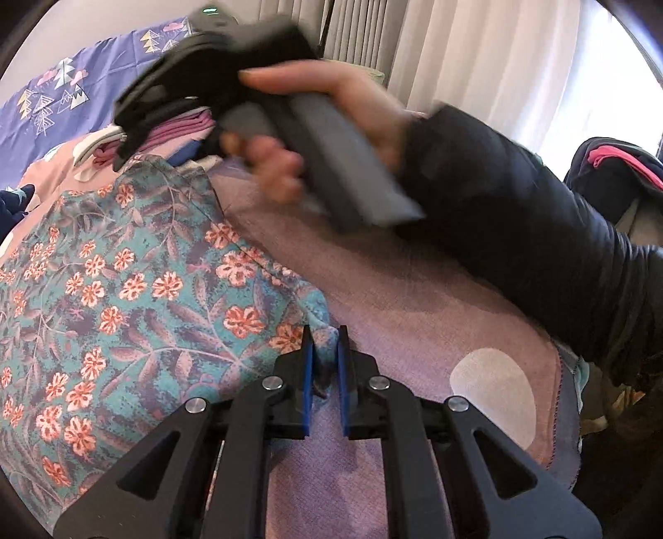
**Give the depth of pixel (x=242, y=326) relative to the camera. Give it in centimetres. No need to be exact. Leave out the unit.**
11

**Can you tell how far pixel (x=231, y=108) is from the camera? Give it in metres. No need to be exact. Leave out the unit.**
0.12

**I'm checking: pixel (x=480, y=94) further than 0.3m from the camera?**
yes

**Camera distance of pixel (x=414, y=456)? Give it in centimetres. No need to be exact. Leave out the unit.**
5

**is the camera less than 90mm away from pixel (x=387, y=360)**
no

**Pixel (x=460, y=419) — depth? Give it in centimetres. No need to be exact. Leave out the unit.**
6

